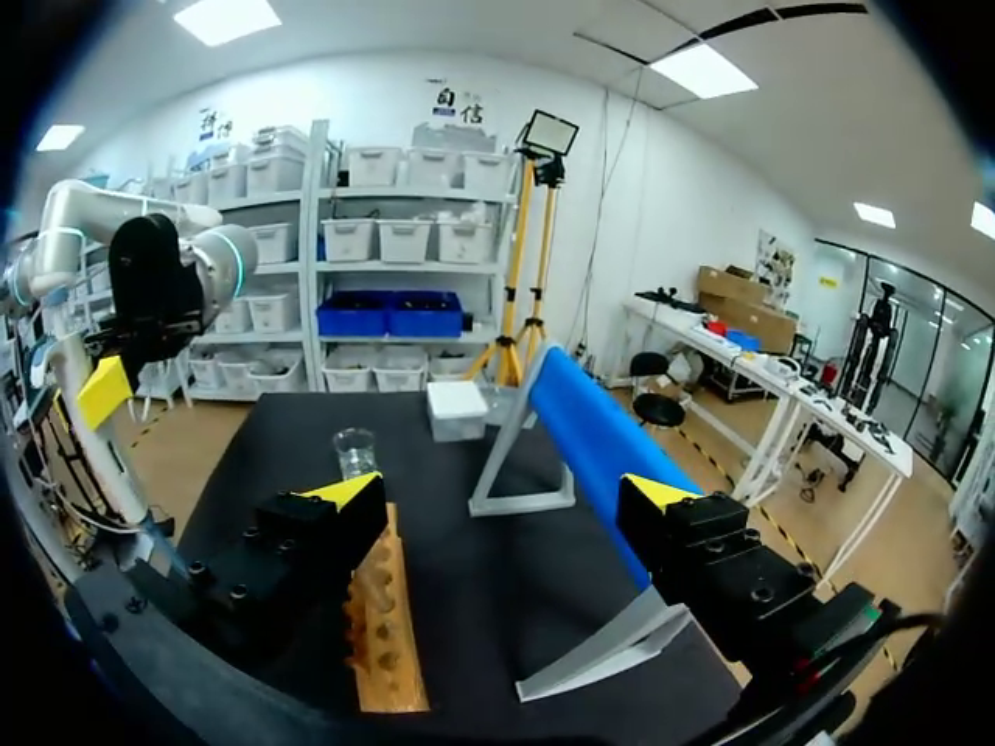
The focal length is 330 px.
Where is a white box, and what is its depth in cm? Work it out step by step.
Position in the image: (457, 407)
Edges: (430, 413), (487, 410)
Size in pixels = √((487 - 430)² + (413 - 410)²) = 57 px
Physical size ≈ 10.7 cm
Distance = focal length × physical size / size in pixels = 330 × 10.7 / 57 = 61.9 cm
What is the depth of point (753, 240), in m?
2.904
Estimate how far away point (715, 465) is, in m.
1.755
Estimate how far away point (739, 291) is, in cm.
268.4
